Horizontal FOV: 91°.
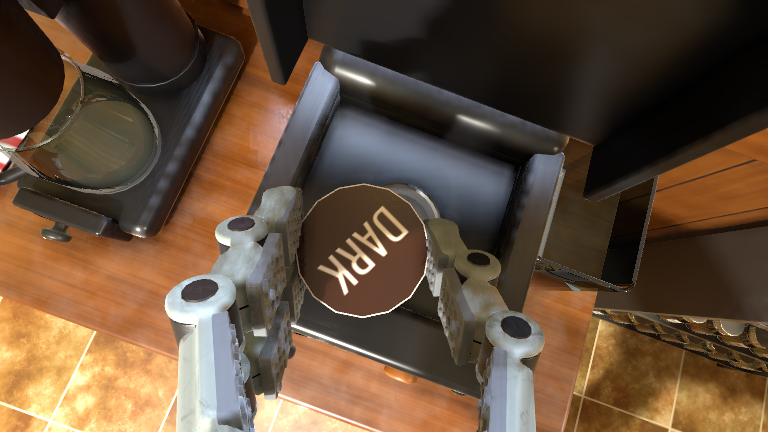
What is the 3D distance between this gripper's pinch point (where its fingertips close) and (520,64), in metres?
0.10

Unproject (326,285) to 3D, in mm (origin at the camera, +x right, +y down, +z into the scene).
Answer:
(-21, 25, 137)

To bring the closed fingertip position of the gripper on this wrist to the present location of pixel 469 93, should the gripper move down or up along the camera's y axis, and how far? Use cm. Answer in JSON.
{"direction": "up", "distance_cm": 7.3}

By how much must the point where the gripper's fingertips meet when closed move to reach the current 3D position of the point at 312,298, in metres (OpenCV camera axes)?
(-0.032, 0.033, 0.065)

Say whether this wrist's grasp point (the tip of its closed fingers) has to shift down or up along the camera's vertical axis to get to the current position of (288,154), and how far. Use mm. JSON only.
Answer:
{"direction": "up", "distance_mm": 49}

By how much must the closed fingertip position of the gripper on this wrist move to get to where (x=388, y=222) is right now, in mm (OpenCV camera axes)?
(9, -10, -2)

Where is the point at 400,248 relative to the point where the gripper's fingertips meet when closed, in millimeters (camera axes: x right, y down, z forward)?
(14, -1, -3)

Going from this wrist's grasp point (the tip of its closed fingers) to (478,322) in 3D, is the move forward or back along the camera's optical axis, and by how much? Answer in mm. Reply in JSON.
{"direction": "back", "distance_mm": 42}

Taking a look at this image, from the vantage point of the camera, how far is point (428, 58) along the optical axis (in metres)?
0.17

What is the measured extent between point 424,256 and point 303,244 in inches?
1.77

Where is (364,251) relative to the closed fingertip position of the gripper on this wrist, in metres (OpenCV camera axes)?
(0.000, 0.000, -0.005)

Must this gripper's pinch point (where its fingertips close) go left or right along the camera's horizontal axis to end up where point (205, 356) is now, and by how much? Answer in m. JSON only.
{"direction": "left", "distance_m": 0.026}

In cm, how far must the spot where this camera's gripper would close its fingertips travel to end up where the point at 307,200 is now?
10.9

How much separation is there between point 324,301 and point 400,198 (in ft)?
0.16

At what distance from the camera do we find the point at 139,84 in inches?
16.69

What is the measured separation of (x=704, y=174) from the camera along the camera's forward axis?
2.089 feet

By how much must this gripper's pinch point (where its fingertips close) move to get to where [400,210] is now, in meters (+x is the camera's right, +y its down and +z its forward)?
(0.014, -0.015, -0.001)

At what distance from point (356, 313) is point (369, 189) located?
0.05m

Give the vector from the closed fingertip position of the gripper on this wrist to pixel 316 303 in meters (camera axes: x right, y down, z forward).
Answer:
(-0.030, 0.036, 0.064)

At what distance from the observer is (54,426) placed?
1.16 m
